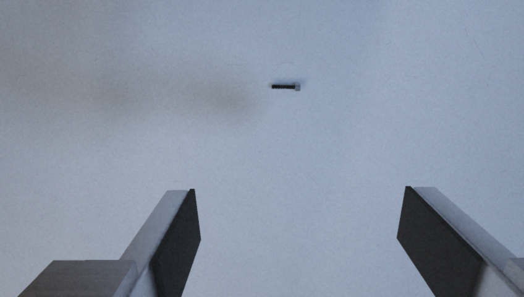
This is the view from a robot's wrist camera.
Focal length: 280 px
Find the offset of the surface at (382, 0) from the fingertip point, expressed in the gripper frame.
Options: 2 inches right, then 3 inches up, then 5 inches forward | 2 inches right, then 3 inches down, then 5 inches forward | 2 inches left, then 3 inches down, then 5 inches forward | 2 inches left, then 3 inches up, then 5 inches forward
2 inches right, then 3 inches up, then 5 inches forward
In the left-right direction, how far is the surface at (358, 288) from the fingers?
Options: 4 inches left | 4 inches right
4 inches right
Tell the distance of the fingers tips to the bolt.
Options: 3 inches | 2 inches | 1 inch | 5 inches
5 inches
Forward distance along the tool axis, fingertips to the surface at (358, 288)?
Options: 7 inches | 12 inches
7 inches
